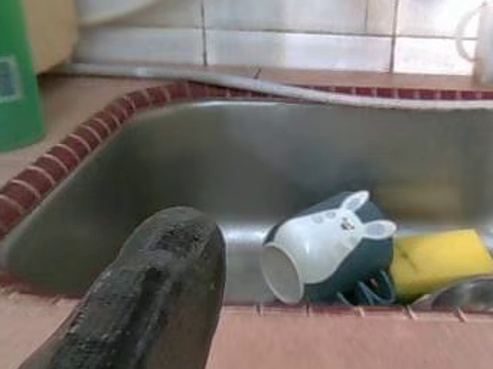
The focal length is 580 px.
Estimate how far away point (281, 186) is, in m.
0.552
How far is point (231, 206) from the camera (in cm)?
54.7
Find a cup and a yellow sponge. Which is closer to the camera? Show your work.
Cup: pixel (323, 251), depth ~ 46.5 cm
Yellow sponge: pixel (436, 260), depth ~ 51.9 cm
Depths: 46.5 < 51.9
Closer: cup
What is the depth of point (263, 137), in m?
0.533
